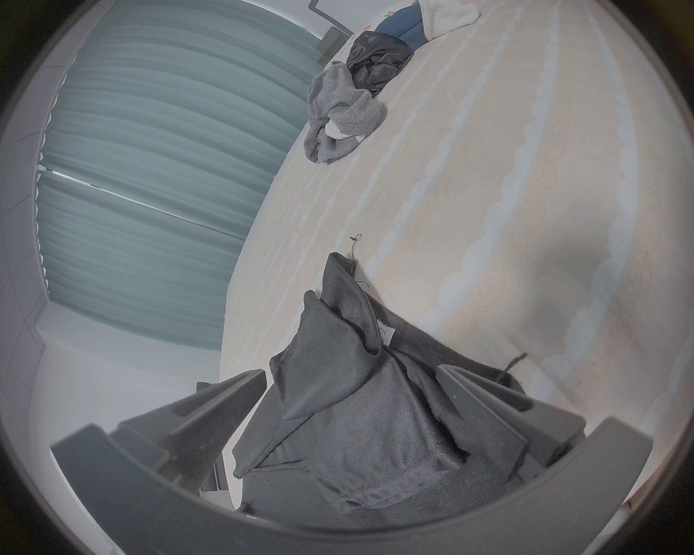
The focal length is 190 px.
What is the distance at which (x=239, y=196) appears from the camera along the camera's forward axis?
4.084ft

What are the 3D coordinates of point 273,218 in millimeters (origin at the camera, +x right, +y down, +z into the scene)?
(-260, -209, 615)

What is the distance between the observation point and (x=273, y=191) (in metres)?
0.832

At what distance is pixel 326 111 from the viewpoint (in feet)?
0.920

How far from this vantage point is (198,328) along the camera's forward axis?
1.760 m

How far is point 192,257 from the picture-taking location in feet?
4.414

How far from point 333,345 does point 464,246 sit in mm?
140

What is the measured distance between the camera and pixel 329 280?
0.194 m

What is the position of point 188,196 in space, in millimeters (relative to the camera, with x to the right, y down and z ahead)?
(-1188, -610, 1073)

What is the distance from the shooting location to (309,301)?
222 mm

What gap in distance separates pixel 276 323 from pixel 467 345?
1.023 ft

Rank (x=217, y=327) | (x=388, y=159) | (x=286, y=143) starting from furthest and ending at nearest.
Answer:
(x=217, y=327) > (x=286, y=143) > (x=388, y=159)

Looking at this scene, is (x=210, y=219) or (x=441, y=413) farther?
(x=210, y=219)

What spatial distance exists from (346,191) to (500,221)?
210 millimetres

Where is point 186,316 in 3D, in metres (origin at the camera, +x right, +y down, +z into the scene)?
(-1.736, 0.422, 1.612)

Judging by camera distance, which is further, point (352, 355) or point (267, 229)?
point (267, 229)

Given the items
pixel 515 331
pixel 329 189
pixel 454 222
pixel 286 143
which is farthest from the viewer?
pixel 286 143

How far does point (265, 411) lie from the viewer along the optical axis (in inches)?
10.75

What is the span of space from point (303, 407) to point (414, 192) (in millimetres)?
249

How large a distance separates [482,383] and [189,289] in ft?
7.016

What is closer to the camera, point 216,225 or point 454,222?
point 454,222

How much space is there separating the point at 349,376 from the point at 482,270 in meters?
0.125

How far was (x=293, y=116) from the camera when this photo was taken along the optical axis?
1.072 m
